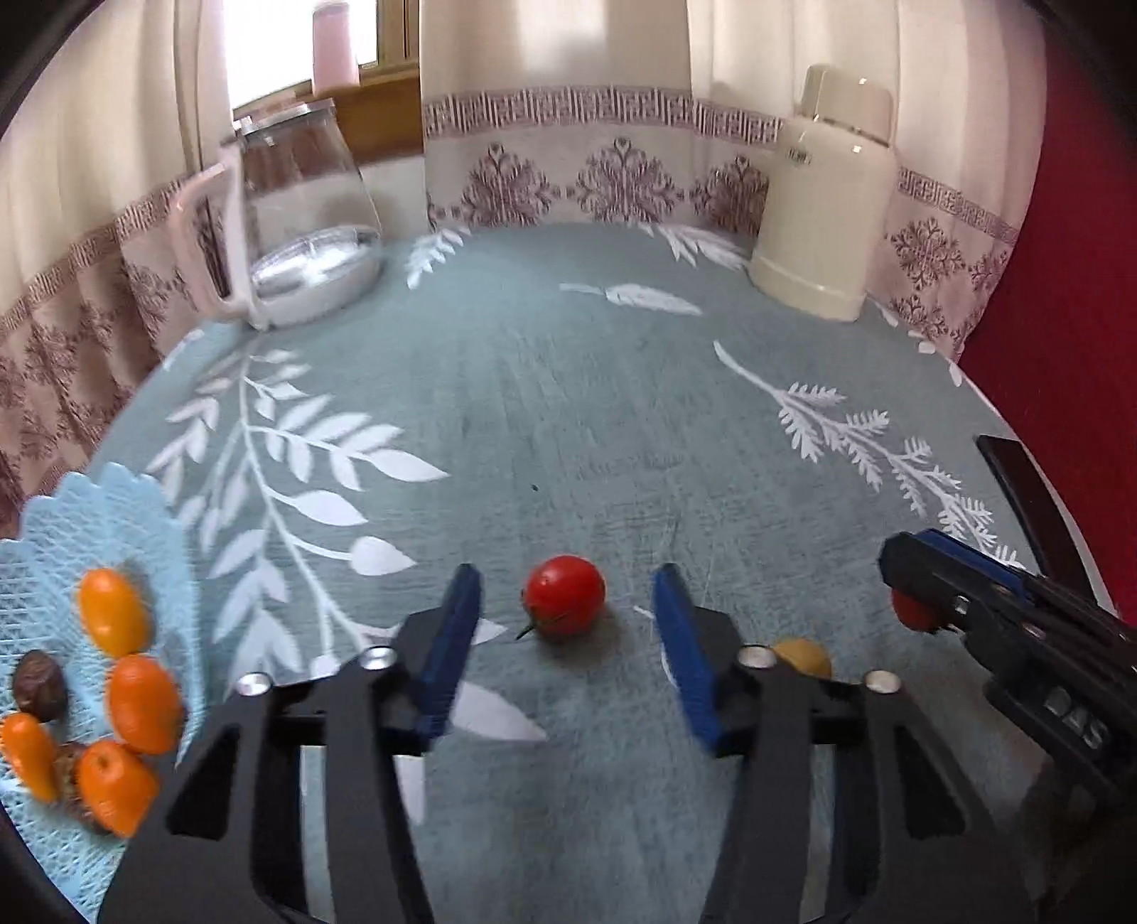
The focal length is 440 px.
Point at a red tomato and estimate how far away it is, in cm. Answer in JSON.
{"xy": [562, 598], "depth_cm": 13.7}
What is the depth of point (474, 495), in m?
0.19
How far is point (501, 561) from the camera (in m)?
0.17
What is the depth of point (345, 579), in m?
0.16
